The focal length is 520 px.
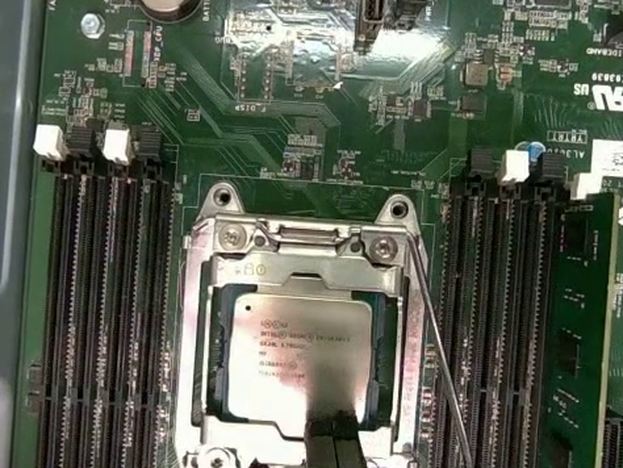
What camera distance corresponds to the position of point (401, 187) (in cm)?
16.6

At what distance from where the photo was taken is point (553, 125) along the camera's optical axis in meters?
0.166

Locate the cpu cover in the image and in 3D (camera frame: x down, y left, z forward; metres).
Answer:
(389,355), at (0.038, -0.024, 0.166)

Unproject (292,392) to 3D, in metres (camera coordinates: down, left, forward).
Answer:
(0.048, 0.006, 0.159)

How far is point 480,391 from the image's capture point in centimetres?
16.6

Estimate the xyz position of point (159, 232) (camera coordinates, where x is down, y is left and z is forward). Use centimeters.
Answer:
(-0.1, 4.8, 16.1)

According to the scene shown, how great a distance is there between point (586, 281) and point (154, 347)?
128mm

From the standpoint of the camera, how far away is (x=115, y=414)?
6.45 inches

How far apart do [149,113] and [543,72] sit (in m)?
0.126

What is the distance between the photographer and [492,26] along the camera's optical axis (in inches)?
6.51

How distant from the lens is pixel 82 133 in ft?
0.479

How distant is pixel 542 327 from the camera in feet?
0.536

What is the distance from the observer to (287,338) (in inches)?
6.22

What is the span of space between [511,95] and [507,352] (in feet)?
0.266

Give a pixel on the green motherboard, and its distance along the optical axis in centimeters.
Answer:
(266, 92), 16.4 centimeters

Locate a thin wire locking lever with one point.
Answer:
(440, 355)

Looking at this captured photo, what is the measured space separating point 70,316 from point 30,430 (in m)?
0.039
